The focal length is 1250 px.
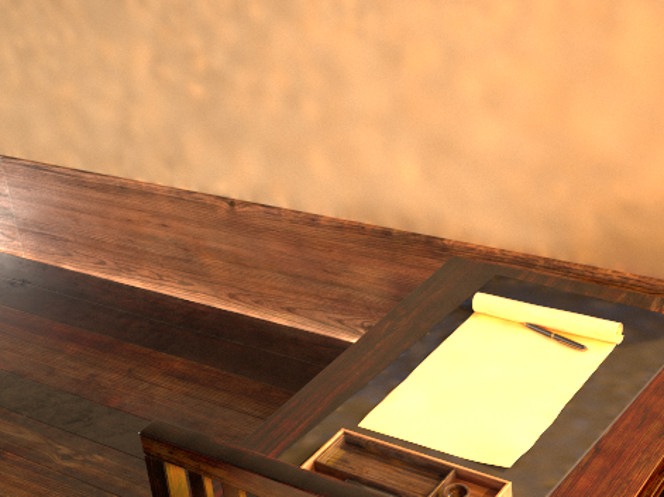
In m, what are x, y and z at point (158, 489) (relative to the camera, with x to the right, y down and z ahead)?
(-0.26, 0.36, 1.85)

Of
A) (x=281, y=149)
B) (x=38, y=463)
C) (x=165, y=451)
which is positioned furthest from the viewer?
(x=281, y=149)

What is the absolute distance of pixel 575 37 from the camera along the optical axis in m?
2.31

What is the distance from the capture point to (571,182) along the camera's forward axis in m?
2.45

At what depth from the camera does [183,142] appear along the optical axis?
9.85 feet

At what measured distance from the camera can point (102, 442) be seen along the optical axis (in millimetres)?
2676

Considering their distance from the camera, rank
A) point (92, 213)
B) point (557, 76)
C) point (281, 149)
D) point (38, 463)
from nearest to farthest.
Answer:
1. point (557, 76)
2. point (38, 463)
3. point (281, 149)
4. point (92, 213)

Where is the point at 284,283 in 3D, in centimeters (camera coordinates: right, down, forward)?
(-12, 8, 300)

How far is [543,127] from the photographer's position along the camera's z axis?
243 cm

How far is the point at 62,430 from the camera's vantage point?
2.73 metres

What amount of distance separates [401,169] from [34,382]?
1.01 metres

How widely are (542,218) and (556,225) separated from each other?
0.03 metres

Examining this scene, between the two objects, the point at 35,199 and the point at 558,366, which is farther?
the point at 35,199

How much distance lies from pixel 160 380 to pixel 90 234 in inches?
24.6

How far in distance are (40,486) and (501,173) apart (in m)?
1.14

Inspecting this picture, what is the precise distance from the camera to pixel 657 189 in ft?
7.74

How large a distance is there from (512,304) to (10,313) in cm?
152

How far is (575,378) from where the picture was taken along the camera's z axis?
6.95ft

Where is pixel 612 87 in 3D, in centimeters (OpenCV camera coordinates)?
(51, -29, 232)

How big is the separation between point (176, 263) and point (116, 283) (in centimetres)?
25

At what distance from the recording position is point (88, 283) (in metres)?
3.36

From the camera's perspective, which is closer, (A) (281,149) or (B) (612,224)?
(B) (612,224)

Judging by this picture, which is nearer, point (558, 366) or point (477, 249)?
point (558, 366)
